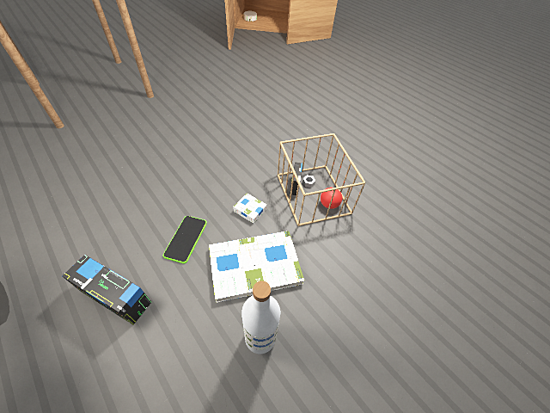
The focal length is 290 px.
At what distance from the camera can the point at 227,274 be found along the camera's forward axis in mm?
789

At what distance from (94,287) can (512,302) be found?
1082 millimetres

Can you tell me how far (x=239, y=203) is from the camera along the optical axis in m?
0.94

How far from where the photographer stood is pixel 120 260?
2.713ft

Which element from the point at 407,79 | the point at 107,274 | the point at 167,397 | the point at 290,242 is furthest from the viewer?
the point at 407,79

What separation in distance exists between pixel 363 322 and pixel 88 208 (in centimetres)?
89.1

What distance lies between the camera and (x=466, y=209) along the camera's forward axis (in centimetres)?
100.2

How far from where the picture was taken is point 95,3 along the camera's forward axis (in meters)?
1.28

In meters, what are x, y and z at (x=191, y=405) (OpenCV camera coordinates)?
(-0.180, 0.428, 0.627)

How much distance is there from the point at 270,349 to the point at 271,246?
0.27 m

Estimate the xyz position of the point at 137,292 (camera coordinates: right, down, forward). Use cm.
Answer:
(-32.1, 20.1, 68.0)

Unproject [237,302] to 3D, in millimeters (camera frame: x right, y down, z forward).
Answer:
(-98, 252, 769)

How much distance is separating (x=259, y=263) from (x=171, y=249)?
0.26 meters

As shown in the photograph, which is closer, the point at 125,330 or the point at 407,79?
the point at 125,330

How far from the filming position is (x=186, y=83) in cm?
140.5

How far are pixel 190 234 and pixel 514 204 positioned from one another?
3.646 feet

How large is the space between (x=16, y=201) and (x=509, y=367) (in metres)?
1.47

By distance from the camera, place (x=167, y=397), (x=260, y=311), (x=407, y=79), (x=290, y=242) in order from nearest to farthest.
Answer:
(x=260, y=311) → (x=167, y=397) → (x=290, y=242) → (x=407, y=79)

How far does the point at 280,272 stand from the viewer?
80.1cm

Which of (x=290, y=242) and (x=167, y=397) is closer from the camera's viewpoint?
(x=167, y=397)

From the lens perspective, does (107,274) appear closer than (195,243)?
Yes

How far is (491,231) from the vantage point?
951 mm

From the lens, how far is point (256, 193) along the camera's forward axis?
100.3 centimetres
